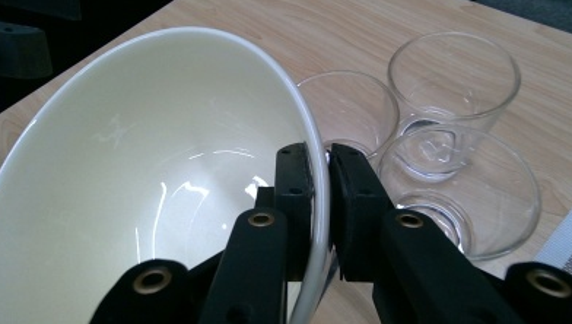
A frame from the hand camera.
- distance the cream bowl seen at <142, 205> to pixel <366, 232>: 127 millimeters
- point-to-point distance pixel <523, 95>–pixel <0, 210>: 352 millimeters
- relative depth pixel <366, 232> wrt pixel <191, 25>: -339 millimeters
